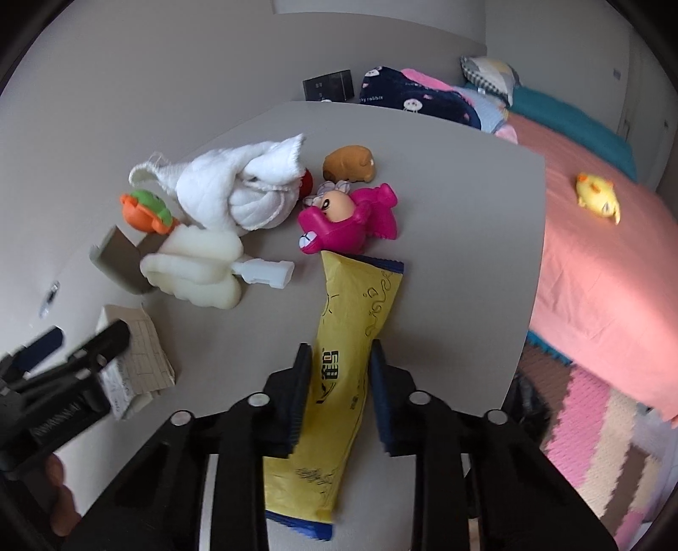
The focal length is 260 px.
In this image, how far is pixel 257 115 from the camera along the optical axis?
411 millimetres

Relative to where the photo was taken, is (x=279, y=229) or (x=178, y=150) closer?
(x=279, y=229)

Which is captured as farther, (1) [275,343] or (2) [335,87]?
(2) [335,87]

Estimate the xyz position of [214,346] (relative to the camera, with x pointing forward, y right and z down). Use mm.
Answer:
(139, -74, 36)

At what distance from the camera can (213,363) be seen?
132 millimetres

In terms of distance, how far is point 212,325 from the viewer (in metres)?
0.147

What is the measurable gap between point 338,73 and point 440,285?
2.063 feet

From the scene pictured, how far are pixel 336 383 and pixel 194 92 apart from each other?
1.534 feet

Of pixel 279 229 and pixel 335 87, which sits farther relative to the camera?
pixel 335 87

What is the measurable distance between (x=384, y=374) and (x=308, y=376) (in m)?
0.029

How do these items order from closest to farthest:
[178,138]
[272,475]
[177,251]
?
1. [272,475]
2. [177,251]
3. [178,138]

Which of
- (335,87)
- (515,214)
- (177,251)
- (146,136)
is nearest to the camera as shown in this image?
(177,251)

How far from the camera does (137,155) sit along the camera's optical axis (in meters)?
0.273

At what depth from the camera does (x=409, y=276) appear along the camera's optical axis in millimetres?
154

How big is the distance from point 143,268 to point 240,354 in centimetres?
9.8

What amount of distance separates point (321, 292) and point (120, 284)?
0.158 meters

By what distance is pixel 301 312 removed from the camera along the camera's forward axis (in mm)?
147

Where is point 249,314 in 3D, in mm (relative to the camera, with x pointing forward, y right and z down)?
(149, -54, 17)

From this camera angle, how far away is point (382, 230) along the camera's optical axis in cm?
16.3

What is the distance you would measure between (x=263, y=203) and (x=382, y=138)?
203 mm

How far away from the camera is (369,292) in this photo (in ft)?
0.410

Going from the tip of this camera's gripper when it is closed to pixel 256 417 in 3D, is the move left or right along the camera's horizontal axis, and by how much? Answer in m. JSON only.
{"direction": "left", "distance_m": 0.026}

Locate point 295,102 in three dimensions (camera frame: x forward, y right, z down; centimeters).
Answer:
(43.3, -9.1, -37.5)

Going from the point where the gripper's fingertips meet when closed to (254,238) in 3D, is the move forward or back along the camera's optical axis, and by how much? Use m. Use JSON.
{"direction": "forward", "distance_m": 0.058}

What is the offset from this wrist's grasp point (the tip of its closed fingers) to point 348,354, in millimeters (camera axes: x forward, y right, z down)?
(-22, 3, -7)

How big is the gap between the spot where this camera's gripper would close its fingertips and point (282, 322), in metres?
0.039

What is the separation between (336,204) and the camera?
0.143m
